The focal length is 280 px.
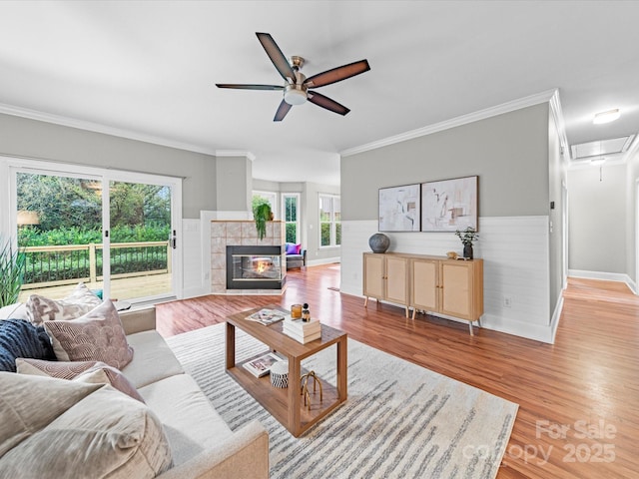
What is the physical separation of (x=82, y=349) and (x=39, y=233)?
3.25 m

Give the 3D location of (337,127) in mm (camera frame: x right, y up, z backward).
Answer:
(265, 1614, -3979)

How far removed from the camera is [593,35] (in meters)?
2.08

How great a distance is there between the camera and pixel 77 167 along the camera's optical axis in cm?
377

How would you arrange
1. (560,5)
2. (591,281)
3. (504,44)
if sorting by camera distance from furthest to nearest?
1. (591,281)
2. (504,44)
3. (560,5)

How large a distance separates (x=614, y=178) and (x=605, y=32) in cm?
553

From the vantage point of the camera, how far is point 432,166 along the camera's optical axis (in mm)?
3965

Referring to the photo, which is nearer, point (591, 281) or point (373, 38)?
point (373, 38)

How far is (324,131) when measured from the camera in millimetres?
4141

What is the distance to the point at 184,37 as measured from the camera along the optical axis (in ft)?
6.92

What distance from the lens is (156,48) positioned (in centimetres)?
224

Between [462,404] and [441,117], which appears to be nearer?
[462,404]

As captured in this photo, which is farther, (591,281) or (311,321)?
(591,281)

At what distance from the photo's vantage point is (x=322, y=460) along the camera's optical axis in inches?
58.7

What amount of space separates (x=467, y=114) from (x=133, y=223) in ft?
16.6

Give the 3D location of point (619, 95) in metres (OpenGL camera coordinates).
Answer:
(3.22, 1.55, -2.97)

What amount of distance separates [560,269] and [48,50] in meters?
6.67

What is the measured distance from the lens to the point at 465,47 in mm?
2238

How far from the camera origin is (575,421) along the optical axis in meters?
1.80

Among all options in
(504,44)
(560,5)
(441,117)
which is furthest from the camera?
(441,117)

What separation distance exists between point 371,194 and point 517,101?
2.27 meters

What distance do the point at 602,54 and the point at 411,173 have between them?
2.20 meters

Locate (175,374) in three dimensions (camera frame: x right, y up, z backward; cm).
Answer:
(-83, -78, -159)
